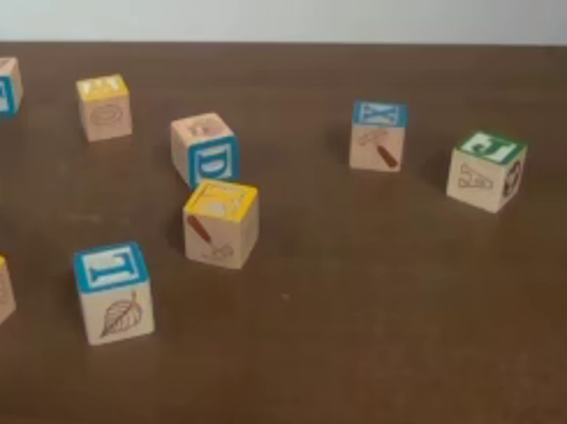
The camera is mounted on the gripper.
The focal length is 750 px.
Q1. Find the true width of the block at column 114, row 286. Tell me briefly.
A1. The real-world width of the block at column 114, row 286 is close to 3.0 centimeters.

